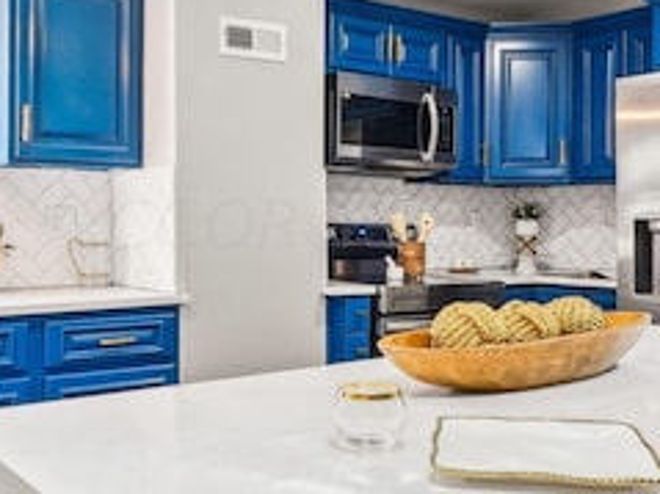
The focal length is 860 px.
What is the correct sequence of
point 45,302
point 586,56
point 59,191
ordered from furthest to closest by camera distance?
point 586,56
point 59,191
point 45,302

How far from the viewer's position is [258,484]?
3.37 feet

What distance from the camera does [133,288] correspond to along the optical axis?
11.5ft

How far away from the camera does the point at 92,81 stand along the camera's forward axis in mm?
3358

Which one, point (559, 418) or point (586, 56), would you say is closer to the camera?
point (559, 418)

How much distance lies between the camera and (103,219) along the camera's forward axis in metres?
3.70

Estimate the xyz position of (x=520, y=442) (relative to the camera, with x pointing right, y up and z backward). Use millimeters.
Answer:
(254, -263, -1177)

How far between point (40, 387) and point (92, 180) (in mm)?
1082

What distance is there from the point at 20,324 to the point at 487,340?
1869 mm

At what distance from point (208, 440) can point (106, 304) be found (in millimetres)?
1920

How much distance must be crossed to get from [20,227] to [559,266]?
10.6 ft

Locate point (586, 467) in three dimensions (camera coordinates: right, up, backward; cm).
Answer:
(31, -27, -107)

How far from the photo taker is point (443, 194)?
5099 millimetres

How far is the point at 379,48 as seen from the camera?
4.37 meters

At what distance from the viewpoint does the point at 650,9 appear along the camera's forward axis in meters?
4.43

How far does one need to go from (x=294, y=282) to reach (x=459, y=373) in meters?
2.20

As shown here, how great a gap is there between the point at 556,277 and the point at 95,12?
284 cm

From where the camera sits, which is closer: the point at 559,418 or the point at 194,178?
the point at 559,418

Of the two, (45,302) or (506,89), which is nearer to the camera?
(45,302)

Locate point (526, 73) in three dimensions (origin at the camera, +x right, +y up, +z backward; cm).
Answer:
(110, 99, -488)

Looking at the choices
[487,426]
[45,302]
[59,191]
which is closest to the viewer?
[487,426]

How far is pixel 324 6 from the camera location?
3897 millimetres

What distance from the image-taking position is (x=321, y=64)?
3.74 m
